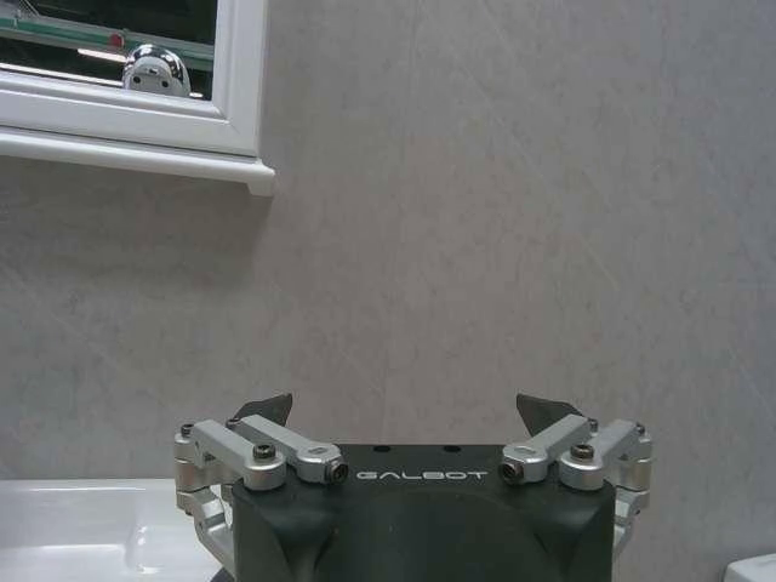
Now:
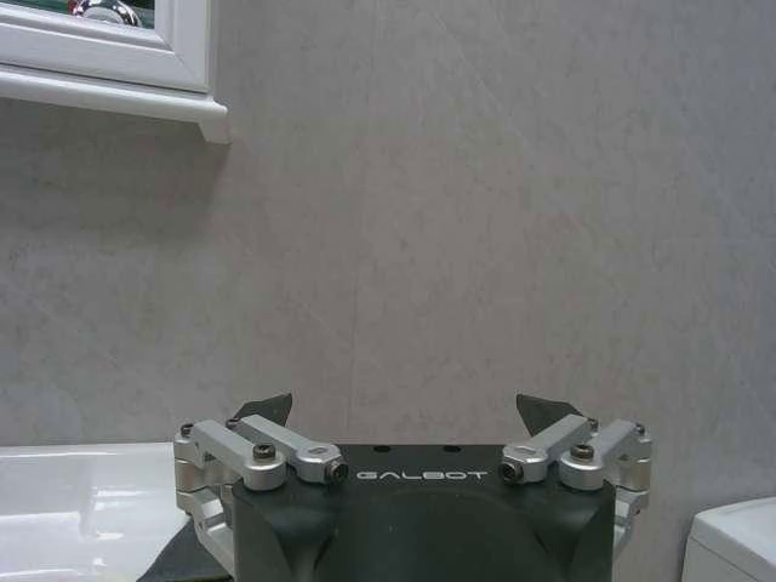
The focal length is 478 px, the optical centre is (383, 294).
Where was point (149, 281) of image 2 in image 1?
[195, 325]
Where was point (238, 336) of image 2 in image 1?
[275, 377]
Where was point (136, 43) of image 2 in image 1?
[194, 114]
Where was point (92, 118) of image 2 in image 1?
[149, 174]
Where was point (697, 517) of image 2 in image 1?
[730, 567]
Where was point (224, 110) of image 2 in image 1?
[272, 173]
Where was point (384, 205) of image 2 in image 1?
[417, 253]
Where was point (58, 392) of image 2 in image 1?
[107, 428]
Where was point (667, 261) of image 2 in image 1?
[696, 305]
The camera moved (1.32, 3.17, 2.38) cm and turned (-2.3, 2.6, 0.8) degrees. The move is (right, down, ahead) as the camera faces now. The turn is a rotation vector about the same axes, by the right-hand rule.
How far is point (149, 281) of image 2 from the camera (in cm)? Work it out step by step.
In image 1: (195, 325)
Lens distortion: small
Corrected for the turn = (195, 325) rotated by (2.3, -2.6, -0.8) degrees = (170, 309)
Disparity in y = 309 − 281 = 28 px
Pixels from centre = 309 − 294 = 15 px
Depth = (focal length × move down − pixels from centre × move ahead) / disparity = (478 × 3.17 − 15 × 2.38) / 28 = (1515.26 − 35.7) / 28 = 1479.56 / 28 = 52.8 cm
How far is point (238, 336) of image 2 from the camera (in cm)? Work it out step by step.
In image 1: (275, 377)
Lens distortion: small
Corrected for the turn = (275, 377) rotated by (2.3, -2.6, -0.8) degrees = (254, 360)
Disparity in y = 360 − 336 = 24 px
Pixels from centre = 360 − 294 = 66 px
Depth = (focal length × move down − pixels from centre × move ahead) / disparity = (478 × 3.17 − 66 × 2.38) / 24 = (1515.26 − 157.08) / 24 = 1358.18 / 24 = 56.6 cm
